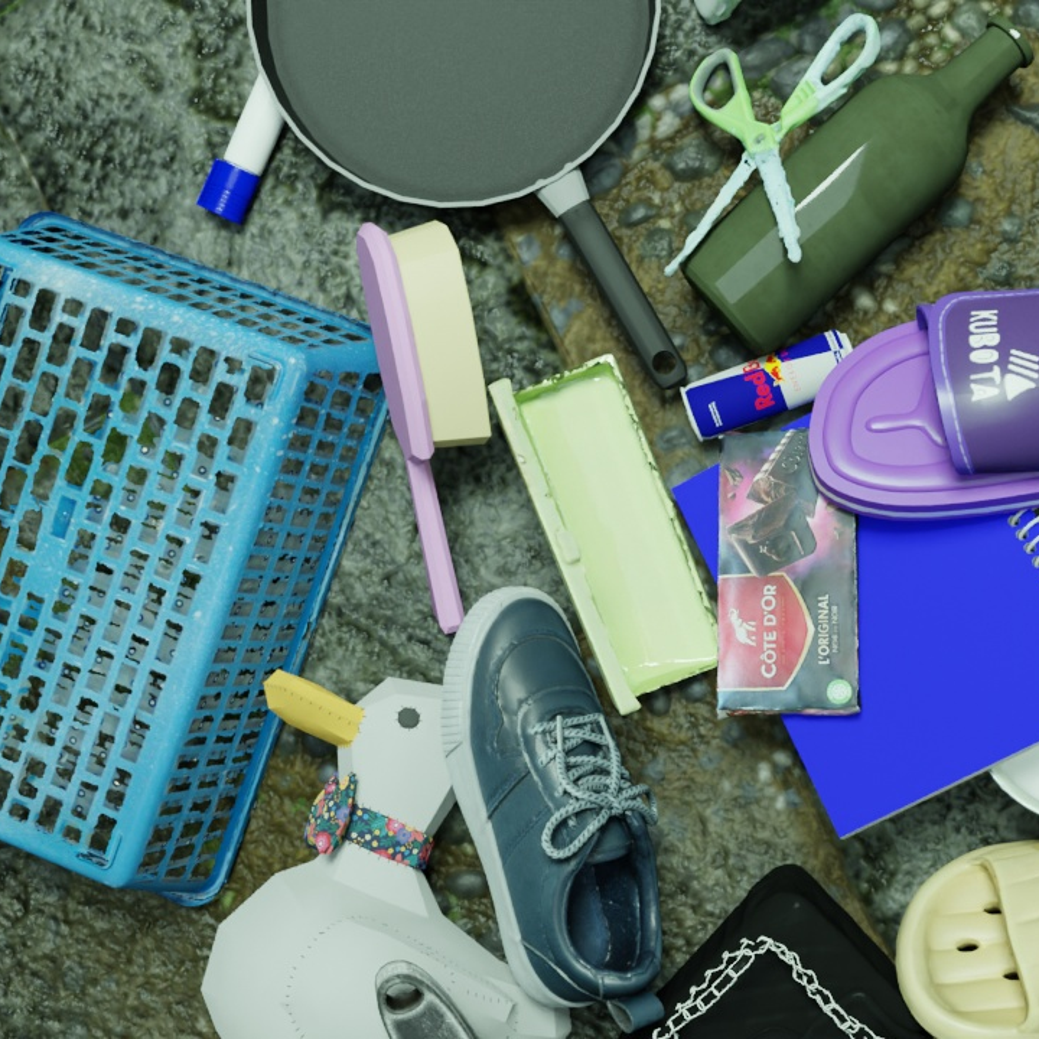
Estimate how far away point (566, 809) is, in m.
0.652
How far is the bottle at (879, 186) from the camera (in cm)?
69.8
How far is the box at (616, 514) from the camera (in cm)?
72.3
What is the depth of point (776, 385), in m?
0.709
